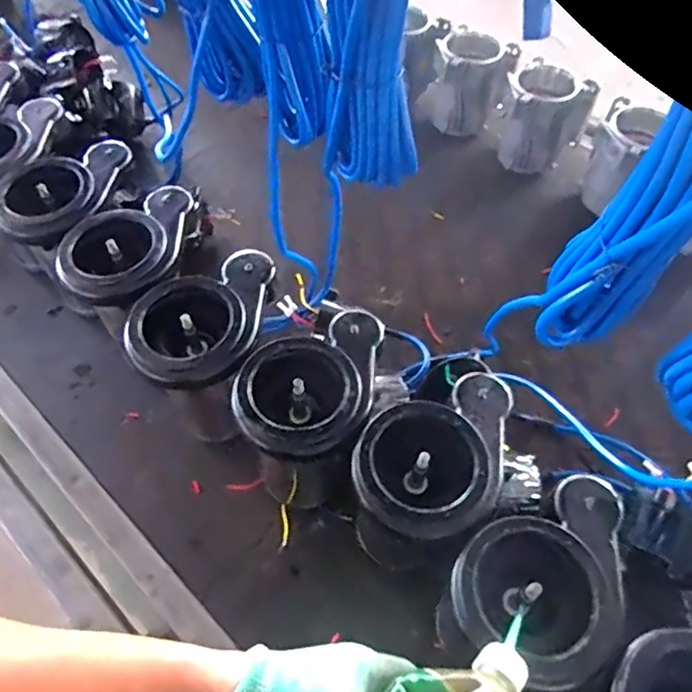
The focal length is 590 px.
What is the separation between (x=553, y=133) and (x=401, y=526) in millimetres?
678

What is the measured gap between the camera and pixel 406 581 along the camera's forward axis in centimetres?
59.2

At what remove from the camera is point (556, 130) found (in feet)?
2.87

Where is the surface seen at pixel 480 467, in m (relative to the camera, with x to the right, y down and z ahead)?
(0.110, 0.099, 0.483)

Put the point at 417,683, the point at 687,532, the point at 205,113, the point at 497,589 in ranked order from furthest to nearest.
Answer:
1. the point at 205,113
2. the point at 687,532
3. the point at 497,589
4. the point at 417,683

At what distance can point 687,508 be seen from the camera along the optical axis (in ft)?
1.86

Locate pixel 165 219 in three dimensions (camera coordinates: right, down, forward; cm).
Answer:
(-20.2, -14.2, 65.7)

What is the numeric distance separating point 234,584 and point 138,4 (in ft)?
1.92

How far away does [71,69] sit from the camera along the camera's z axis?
0.97 m

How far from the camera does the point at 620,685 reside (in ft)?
1.31

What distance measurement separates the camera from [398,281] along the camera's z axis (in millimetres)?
822

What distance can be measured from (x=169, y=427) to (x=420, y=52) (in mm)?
754

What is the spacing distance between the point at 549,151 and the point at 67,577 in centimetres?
85.6

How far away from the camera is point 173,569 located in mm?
609

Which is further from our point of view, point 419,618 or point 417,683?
point 419,618

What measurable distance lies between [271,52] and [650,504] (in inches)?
20.73

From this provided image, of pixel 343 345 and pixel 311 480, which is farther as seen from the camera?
pixel 311 480

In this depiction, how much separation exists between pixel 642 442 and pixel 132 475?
60.0 centimetres

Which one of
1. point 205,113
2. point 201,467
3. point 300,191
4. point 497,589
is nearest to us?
point 497,589

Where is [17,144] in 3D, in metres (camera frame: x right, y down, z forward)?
(-0.393, -0.241, 0.705)

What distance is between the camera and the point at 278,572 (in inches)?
24.09

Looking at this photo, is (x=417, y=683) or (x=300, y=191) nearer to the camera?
(x=417, y=683)

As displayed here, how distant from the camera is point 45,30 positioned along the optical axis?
1.03m
